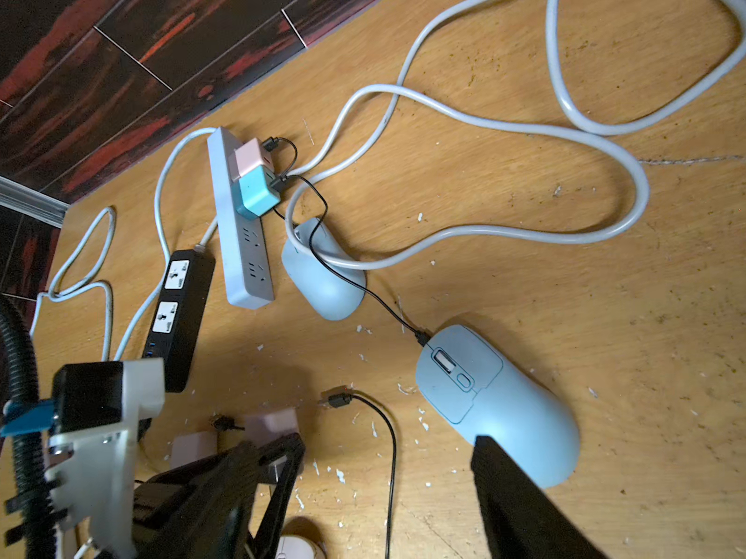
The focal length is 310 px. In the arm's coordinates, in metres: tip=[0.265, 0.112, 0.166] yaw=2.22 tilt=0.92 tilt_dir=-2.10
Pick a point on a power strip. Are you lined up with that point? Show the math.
Power strip: pixel (176, 324)
Where the gripper would land if lowered vertically: (455, 431)
Gap right in the picture ≈ -0.305 m
Gap up in the picture ≈ 0.092 m
Picture right, in the arm's axes = (cos(yaw), sin(yaw)) = (cos(2.22), sin(2.22)) = (-0.605, 0.797)
Picture up, in the arm's axes = (-sin(yaw), cos(yaw)) = (-0.797, -0.605)
Move = gap right × picture right + gap up × picture up = -0.305 × (-0.605, 0.797) + 0.092 × (-0.797, -0.605) = (0.111, -0.299) m
Target = tip + move = (0.265, 0.112) + (0.111, -0.299) = (0.376, -0.187) m
Length of the move = √(0.111² + (-0.299)²) = 0.319 m
Lined up (within 0.02 m)? 0.319 ≥ 0.02, so no
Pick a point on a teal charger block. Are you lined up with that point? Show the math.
Teal charger block: pixel (259, 196)
Where the gripper would land if lowered vertically: (455, 431)
Gap right in the picture ≈ -0.184 m
Gap up in the picture ≈ 0.211 m
Picture right, in the arm's axes = (cos(yaw), sin(yaw)) = (cos(2.22), sin(2.22)) = (-0.605, 0.797)
Picture up, in the arm's axes = (-sin(yaw), cos(yaw)) = (-0.797, -0.605)
Move = gap right × picture right + gap up × picture up = -0.184 × (-0.605, 0.797) + 0.211 × (-0.797, -0.605) = (-0.057, -0.274) m
Target = tip + move = (0.265, 0.112) + (-0.057, -0.274) = (0.208, -0.162) m
Length of the move = √((-0.057)² + (-0.274)²) = 0.280 m
Lined up (within 0.02 m)? 0.280 ≥ 0.02, so no
